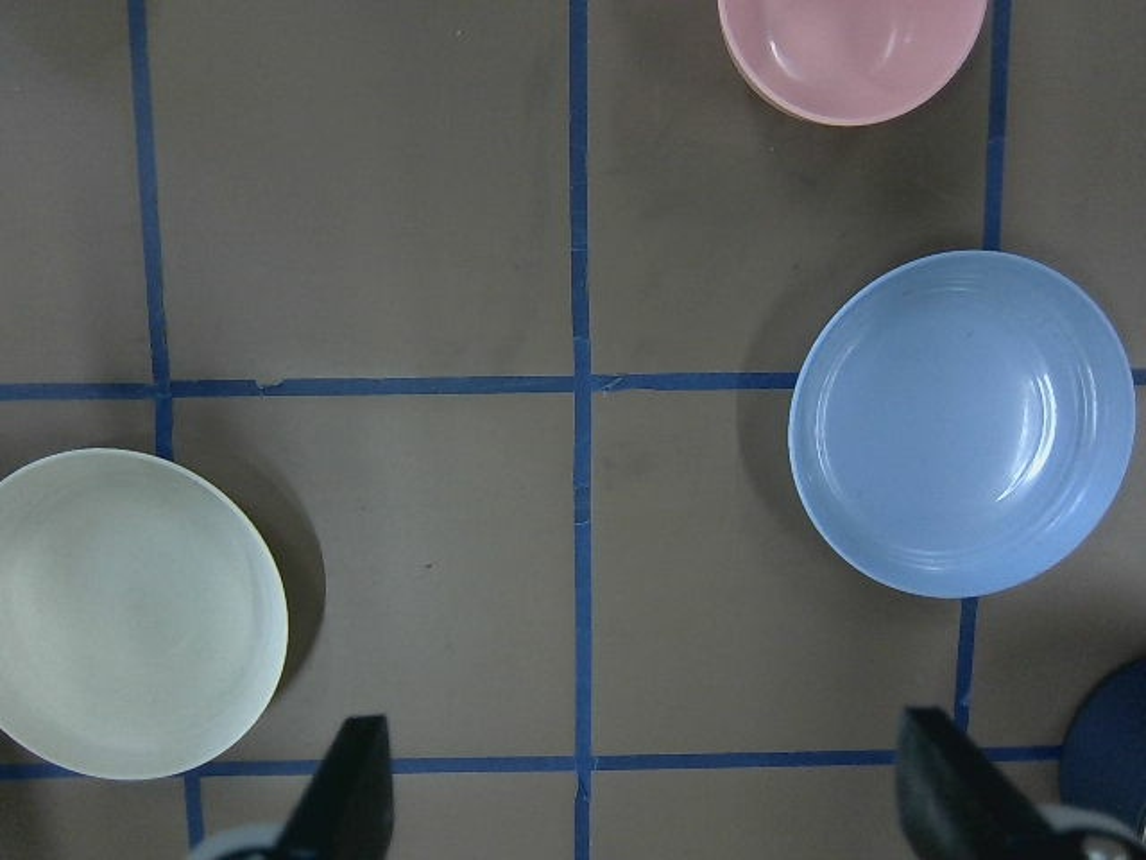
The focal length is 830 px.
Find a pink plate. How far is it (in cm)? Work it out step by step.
Pixel: (829, 61)
Opposite edges: (735, 62), (962, 62)
Size in the image = 962 - 735 = 227 px
True size ≈ 11.6 cm
Distance from the camera = focal length × true size / size in the image = 830 × 11.6 / 227 = 42.4 cm
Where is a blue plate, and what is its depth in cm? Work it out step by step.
Pixel: (960, 429)
Opposite edges: (836, 550), (1088, 298)
Size in the image = √((1088 - 836)² + (550 - 298)²) = 356 px
True size ≈ 19.9 cm
Distance from the camera = focal length × true size / size in the image = 830 × 19.9 / 356 = 46.4 cm
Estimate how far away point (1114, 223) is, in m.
0.48
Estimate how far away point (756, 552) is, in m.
0.51
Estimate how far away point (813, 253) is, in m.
0.48
